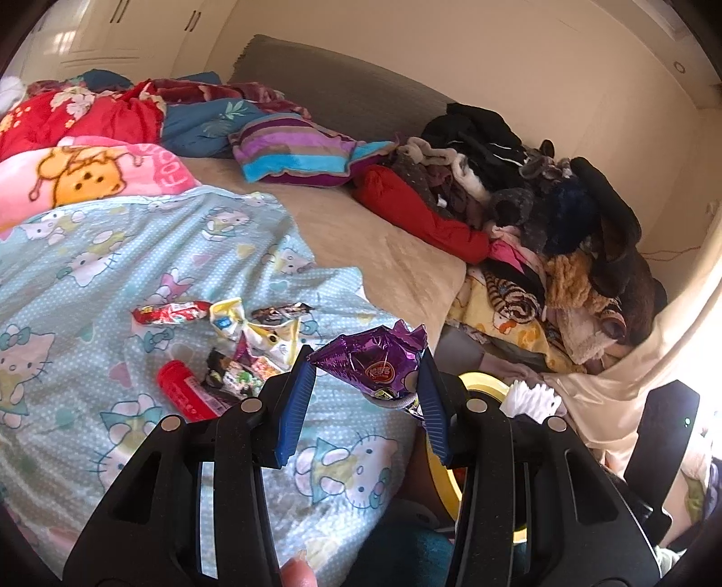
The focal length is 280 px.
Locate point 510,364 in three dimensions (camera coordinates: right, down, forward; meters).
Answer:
(0.491, 0.251, 0.796)

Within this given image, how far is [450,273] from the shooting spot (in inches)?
30.34

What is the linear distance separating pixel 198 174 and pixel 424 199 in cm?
68.6

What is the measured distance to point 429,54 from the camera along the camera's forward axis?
49.09 inches

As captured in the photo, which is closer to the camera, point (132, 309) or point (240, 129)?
point (132, 309)

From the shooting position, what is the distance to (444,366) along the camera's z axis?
3.060ft

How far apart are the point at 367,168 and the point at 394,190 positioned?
122 millimetres

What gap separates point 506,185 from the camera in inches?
33.24

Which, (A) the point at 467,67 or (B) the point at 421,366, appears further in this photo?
(A) the point at 467,67

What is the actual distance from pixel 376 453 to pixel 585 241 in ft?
3.153

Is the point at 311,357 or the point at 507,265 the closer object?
the point at 311,357

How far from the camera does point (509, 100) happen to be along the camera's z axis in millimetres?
1204

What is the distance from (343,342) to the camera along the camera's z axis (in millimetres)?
110

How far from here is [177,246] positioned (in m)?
0.324

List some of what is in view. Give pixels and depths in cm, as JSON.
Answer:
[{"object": "purple wrapper", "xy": [374, 361], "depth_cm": 10.9}]

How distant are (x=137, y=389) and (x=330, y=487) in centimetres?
19.6

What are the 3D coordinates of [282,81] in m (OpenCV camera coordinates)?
(-0.512, -1.342, 1.394)

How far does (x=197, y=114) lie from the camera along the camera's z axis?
0.578 metres
